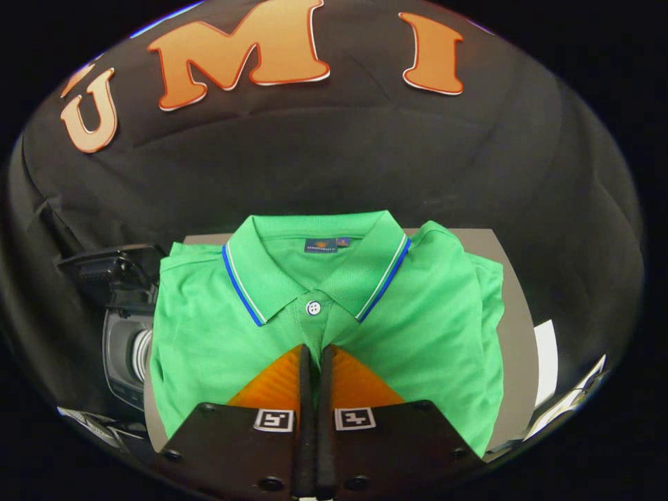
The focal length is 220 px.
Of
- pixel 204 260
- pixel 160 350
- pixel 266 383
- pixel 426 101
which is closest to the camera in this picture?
pixel 266 383

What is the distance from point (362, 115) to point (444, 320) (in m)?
0.506

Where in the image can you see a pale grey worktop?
(518, 334)

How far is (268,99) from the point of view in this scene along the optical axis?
0.362 metres

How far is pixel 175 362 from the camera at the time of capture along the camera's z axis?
0.107 m

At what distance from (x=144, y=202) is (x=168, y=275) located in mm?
627

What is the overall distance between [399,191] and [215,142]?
1.748ft

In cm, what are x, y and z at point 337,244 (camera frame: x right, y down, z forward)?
(0.3, -0.6, 18.2)

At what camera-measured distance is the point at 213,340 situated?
12.5cm

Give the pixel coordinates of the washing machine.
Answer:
(125,355)

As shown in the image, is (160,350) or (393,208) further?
(393,208)

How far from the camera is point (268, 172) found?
0.539 meters

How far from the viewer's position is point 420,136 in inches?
18.87

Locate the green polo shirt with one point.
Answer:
[421, 328]

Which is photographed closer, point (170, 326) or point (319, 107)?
point (170, 326)

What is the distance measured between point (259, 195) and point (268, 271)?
51.0 cm

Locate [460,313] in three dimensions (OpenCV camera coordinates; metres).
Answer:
(0.091, 0.050, 0.134)

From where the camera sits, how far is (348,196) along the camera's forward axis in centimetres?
63.7

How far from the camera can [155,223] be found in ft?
1.955

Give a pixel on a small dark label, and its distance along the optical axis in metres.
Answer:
[320, 245], 0.179 metres

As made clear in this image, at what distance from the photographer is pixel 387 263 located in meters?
0.161
